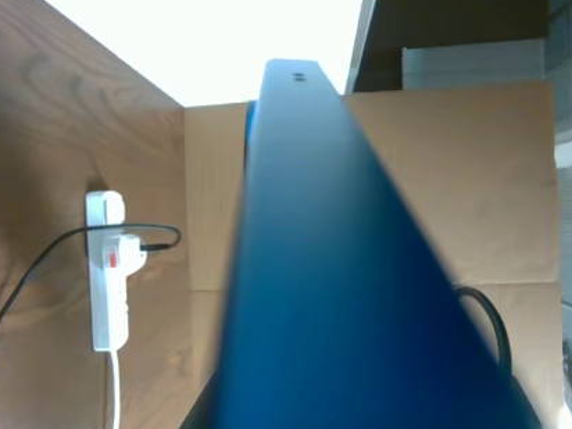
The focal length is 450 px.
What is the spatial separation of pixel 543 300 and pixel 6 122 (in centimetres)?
95.7

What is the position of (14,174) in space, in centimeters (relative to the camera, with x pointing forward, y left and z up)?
(43.2, 26.4, 3.9)

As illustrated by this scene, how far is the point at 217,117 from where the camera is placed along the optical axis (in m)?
1.004

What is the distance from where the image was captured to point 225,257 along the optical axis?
3.300 feet

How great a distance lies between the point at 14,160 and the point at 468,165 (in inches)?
31.38

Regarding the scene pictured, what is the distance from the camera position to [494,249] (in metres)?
0.916

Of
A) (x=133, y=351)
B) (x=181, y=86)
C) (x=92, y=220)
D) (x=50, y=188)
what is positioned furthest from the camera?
(x=181, y=86)

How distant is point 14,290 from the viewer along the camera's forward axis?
0.425 metres

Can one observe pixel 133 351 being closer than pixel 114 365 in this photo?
No

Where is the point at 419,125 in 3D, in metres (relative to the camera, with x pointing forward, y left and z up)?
(0.929, -0.273, 0.182)

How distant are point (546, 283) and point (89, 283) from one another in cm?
84.2

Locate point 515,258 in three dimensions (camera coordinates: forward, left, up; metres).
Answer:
(0.911, -0.461, -0.089)

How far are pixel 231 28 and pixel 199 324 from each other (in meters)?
0.654

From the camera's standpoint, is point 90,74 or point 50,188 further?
point 90,74

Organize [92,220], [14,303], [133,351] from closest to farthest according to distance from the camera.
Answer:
[14,303]
[92,220]
[133,351]

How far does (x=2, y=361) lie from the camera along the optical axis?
15.89 inches

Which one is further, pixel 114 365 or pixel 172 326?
pixel 172 326

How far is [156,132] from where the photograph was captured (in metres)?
0.829

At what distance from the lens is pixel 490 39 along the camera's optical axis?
96.7 centimetres

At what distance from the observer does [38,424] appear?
45.2 centimetres

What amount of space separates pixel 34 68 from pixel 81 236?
0.659 feet

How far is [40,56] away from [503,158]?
81.8cm

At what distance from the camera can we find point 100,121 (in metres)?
0.617
